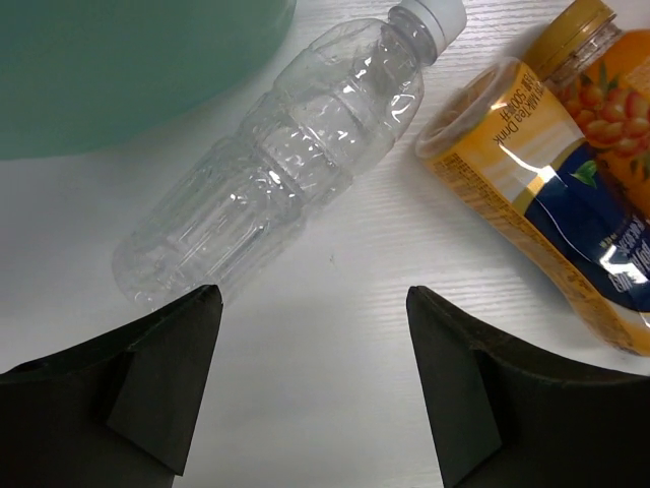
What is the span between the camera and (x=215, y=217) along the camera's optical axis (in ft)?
0.78

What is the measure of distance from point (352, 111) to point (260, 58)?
0.217 feet

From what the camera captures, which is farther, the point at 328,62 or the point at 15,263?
the point at 15,263

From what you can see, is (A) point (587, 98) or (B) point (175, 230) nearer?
(A) point (587, 98)

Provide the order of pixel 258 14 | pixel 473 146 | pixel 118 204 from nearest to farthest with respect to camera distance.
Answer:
pixel 473 146 < pixel 258 14 < pixel 118 204

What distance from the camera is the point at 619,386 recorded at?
4.2 centimetres

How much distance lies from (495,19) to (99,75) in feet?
0.73

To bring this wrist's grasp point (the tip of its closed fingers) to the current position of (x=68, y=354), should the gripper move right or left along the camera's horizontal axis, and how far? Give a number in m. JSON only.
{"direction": "left", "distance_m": 0.049}

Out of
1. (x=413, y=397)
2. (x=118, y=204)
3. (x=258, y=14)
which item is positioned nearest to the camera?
(x=258, y=14)

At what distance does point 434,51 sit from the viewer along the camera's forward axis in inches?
7.28

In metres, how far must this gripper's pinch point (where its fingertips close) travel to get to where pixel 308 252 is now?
0.10

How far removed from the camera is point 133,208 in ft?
0.77

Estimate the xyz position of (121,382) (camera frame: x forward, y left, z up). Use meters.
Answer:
(0.080, 0.042, -0.027)

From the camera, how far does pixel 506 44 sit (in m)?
0.22

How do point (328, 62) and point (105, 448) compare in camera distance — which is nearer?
point (105, 448)

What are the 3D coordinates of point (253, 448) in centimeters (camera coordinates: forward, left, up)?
(27.6, 5.2, -13.9)

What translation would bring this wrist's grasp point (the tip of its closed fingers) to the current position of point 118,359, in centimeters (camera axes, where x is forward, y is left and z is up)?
(-6.9, 3.7, -0.6)

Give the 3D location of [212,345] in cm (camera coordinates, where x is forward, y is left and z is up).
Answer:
(14.4, 4.2, -3.5)

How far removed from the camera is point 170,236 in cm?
23.9

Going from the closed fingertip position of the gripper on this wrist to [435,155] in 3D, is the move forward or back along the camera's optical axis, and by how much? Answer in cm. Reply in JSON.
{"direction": "forward", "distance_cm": 4.2}

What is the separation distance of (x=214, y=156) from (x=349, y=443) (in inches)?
8.36

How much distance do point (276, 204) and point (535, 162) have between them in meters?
0.14

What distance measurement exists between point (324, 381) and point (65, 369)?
0.21 m

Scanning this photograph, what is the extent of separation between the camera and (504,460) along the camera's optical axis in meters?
0.07

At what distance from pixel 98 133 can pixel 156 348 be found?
18.0 centimetres

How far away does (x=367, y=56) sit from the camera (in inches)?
7.45

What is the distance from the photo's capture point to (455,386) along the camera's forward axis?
9.6 cm
